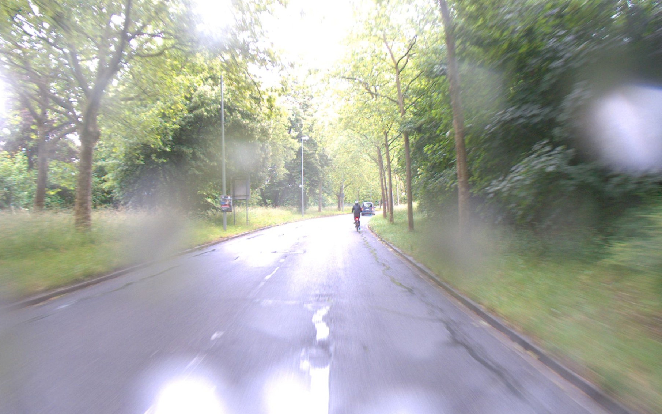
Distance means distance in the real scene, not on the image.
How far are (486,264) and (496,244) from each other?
410cm

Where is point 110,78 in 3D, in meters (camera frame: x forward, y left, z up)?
(20.11, 7.49, 4.17)

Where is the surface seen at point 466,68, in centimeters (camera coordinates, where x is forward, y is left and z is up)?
(1816, -420, 407)

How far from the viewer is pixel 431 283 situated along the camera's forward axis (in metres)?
12.1

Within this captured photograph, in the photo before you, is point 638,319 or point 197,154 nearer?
point 638,319

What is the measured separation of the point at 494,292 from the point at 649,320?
2.35 meters

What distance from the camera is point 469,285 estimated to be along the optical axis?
32.8ft

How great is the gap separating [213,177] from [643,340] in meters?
32.9

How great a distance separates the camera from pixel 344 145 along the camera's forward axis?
193 ft

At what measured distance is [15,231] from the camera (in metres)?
15.8

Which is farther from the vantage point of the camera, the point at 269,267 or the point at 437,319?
the point at 269,267

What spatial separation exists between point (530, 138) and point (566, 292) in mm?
9773

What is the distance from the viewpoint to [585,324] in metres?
6.24

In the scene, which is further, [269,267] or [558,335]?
[269,267]

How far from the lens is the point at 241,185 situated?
38.6 meters

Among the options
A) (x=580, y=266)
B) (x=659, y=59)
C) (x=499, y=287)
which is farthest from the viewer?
(x=659, y=59)

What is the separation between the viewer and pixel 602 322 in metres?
6.12

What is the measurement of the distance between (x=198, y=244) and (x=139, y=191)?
15014mm

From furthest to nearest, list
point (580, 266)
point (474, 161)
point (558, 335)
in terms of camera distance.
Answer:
point (474, 161), point (580, 266), point (558, 335)

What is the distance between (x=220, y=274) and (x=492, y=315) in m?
7.58

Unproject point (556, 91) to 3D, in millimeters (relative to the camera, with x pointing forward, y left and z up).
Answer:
(14153, -5437, 2664)

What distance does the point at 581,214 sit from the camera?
14543mm

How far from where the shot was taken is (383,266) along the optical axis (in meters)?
15.3
